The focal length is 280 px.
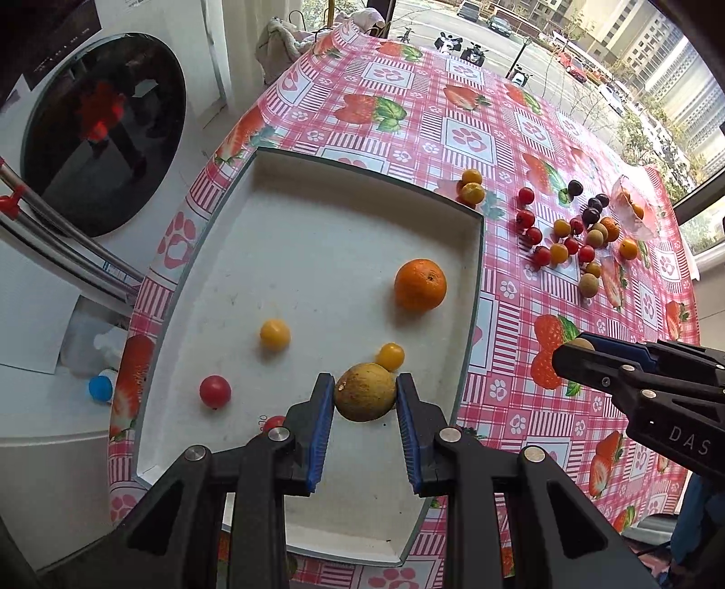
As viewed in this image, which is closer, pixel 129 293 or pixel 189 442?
pixel 189 442

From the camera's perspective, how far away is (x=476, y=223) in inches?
9.18

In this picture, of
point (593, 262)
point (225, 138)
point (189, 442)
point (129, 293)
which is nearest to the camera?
point (189, 442)

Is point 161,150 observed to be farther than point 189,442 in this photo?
Yes

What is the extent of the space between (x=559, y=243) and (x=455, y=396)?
22.5 centimetres

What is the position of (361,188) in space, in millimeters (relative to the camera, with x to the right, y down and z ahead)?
(-3, -110, 238)

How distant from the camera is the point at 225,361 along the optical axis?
198 mm

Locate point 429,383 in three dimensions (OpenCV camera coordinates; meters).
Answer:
(0.053, 0.060, 0.217)

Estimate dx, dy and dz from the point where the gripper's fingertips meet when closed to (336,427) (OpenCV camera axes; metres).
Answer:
(-0.021, 0.054, 0.067)

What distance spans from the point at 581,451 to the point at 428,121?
456 millimetres

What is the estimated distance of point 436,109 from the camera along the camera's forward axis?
1.045ft

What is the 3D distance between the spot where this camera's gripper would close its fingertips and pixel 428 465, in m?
0.067

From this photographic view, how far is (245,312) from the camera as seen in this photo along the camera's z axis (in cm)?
21.0

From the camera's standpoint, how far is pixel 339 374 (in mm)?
208

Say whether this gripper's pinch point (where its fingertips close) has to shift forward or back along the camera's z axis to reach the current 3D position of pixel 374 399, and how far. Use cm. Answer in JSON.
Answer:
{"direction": "back", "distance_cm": 2.1}

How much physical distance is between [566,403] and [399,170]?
1.025 ft

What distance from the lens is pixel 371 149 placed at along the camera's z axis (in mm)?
278

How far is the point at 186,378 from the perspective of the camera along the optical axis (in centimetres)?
18.9

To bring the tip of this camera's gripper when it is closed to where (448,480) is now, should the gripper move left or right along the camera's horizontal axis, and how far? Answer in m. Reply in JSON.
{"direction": "right", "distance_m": 0.022}

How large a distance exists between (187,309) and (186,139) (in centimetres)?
82.6

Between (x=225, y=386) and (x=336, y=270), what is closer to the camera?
(x=225, y=386)

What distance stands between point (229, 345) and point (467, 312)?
191 mm

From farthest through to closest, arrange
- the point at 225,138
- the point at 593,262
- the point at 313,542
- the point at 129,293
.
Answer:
the point at 129,293
the point at 593,262
the point at 225,138
the point at 313,542

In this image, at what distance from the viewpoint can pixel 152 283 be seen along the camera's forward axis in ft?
0.573

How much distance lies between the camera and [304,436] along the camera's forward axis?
0.076 metres

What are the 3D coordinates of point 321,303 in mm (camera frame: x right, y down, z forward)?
(-34, -5, 220)

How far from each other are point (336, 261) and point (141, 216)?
0.762 m
